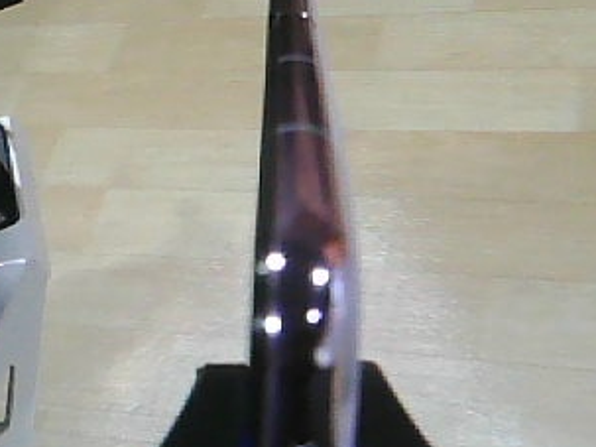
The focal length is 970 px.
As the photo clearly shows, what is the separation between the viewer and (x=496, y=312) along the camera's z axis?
4.286 feet

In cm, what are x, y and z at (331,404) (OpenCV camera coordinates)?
(0.3, 1.8, 9.8)

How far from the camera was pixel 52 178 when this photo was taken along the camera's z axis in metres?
1.648

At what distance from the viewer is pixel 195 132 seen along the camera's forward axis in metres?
1.620

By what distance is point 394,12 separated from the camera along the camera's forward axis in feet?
5.430

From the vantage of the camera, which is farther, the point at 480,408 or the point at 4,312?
the point at 480,408

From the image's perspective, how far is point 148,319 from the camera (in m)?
1.442

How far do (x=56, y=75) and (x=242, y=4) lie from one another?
1.210ft

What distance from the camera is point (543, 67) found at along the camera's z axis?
1508 mm

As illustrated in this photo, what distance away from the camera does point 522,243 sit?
4.432ft

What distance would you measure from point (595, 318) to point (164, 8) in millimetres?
985

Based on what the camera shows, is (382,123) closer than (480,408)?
No

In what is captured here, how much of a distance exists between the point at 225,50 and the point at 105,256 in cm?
43.7

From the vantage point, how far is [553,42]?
153.3 centimetres

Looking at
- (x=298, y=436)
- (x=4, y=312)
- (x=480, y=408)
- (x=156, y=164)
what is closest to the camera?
(x=298, y=436)

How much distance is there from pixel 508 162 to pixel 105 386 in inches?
26.26

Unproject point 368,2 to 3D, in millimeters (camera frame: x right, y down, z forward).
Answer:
(123, -384, 1681)

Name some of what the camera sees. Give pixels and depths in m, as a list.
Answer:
- phone [296,146]: 0.119 m
